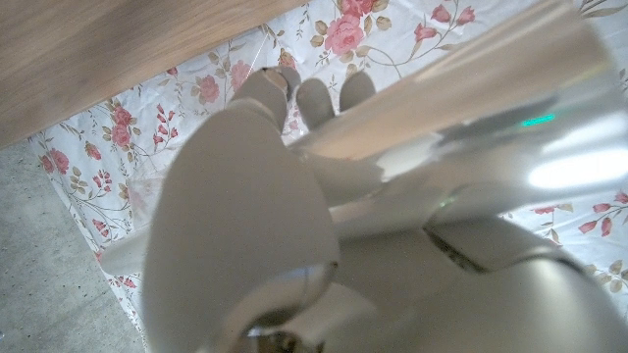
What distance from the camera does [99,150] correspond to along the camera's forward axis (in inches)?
23.13

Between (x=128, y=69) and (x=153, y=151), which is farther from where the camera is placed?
(x=153, y=151)

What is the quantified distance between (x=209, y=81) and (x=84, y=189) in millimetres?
510

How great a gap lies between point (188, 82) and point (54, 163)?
1.689 feet

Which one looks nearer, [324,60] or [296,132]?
[324,60]

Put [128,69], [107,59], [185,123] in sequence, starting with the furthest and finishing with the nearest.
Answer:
1. [185,123]
2. [128,69]
3. [107,59]

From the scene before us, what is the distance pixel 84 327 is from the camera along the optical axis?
0.758 meters

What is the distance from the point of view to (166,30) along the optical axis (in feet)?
1.043

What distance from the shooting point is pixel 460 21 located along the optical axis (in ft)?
1.007

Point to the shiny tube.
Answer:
(461, 109)

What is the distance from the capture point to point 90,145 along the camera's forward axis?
58.6 centimetres

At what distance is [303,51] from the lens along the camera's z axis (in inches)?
14.93

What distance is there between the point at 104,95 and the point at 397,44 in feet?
1.908

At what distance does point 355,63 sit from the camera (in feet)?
1.176

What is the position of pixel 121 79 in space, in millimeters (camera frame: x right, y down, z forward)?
(-360, -180, 420)

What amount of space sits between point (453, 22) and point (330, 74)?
0.185 m

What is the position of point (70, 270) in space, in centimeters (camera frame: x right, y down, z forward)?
(-81.6, 27.8, 74.8)

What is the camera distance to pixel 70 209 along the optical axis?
0.688m
